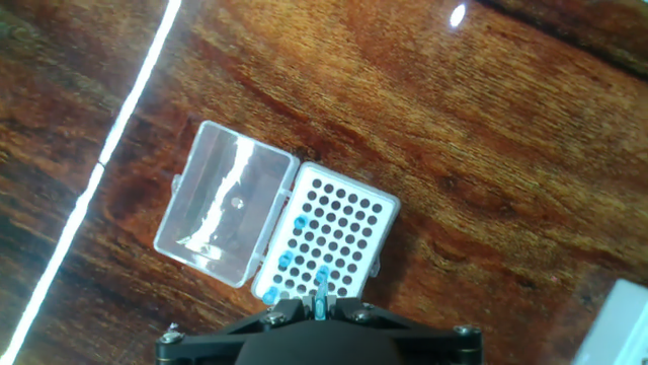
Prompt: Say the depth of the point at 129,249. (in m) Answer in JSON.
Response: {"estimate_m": 0.44}

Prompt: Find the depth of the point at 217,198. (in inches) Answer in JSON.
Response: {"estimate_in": 17}

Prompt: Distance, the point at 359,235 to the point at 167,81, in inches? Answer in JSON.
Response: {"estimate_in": 9}

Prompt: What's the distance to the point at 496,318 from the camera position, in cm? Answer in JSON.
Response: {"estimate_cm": 42}

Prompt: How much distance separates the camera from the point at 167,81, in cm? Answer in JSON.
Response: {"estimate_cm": 43}

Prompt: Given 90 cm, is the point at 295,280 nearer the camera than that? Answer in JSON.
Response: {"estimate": true}

